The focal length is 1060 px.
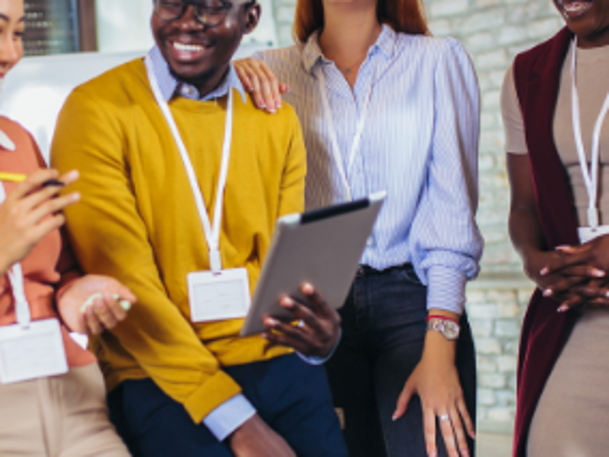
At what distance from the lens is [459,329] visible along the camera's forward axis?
2095mm

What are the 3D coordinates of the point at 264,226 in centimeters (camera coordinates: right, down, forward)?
(-7, 0, 188)

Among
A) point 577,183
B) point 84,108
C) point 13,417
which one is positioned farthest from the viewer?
point 577,183

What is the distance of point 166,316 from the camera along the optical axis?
1.73 metres

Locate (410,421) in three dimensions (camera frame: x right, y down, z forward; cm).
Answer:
(20, 37, 203)

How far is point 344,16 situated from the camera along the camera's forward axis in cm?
220

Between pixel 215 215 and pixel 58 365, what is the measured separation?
0.43 m

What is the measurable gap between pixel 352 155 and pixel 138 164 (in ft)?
1.74

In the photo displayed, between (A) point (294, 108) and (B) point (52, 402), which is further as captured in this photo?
(A) point (294, 108)

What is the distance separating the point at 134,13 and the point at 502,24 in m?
2.16

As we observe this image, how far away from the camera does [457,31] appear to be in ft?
18.9

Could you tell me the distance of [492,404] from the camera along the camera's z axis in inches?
225

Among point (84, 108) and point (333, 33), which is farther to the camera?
point (333, 33)

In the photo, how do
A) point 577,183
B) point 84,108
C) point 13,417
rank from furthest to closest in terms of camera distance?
point 577,183 → point 84,108 → point 13,417

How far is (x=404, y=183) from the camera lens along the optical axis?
213cm

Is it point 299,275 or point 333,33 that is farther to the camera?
point 333,33

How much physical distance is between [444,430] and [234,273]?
52 centimetres

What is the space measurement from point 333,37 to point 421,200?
1.29ft

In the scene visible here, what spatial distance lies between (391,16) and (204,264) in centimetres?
75

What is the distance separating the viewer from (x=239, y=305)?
179 cm

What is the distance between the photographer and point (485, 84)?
574cm

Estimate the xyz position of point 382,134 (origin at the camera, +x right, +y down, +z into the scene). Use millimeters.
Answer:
(156, -190, 2140)

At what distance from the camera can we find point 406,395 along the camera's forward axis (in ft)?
6.66
